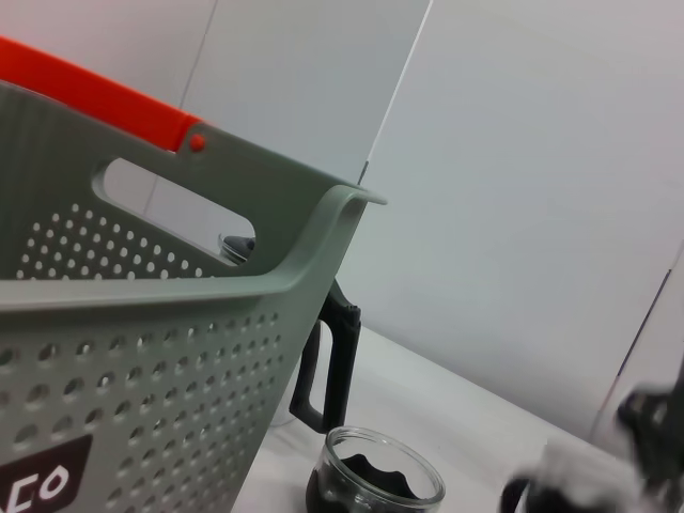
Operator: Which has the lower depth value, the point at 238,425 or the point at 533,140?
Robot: The point at 238,425
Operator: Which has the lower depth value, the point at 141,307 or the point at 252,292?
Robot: The point at 141,307
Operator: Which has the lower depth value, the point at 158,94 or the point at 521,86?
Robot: The point at 158,94
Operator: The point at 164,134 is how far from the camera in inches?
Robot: 14.0 in
